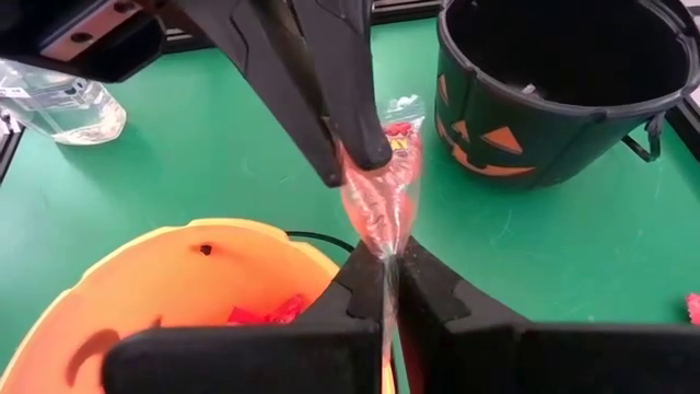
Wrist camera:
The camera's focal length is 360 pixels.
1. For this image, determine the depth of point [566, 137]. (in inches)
9
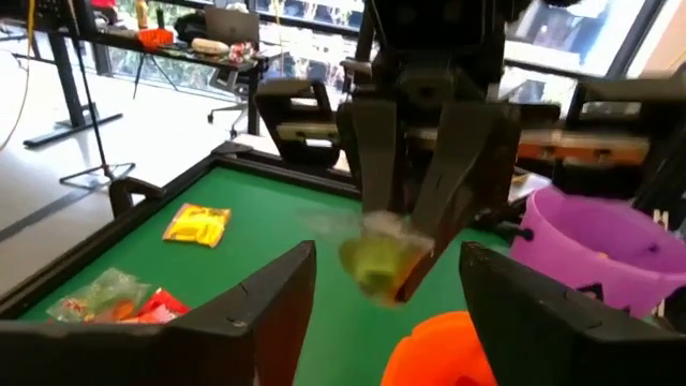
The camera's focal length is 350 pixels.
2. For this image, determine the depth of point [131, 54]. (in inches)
130
